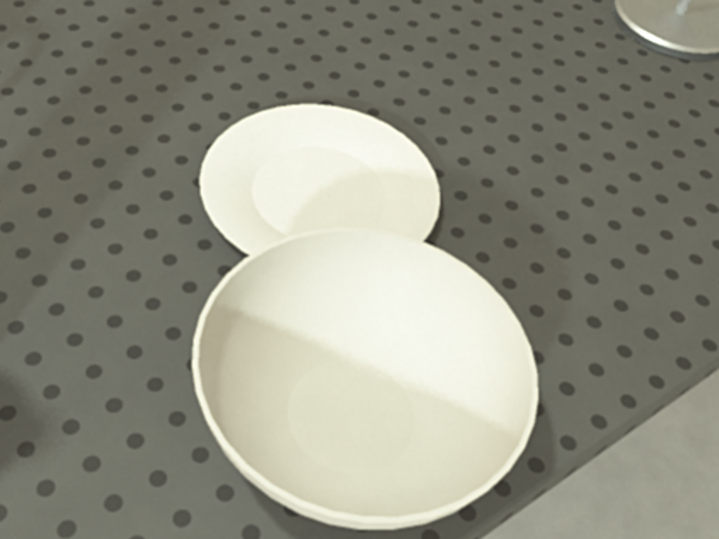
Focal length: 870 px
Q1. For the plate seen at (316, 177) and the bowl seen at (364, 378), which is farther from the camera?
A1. The plate

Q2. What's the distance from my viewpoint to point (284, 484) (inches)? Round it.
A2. 19 inches

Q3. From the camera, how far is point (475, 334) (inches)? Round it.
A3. 22 inches

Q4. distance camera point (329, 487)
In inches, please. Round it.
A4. 20 inches

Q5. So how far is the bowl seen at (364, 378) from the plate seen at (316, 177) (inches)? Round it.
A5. 7 inches

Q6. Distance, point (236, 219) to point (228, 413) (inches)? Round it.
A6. 7 inches

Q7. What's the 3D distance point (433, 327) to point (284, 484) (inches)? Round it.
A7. 6 inches

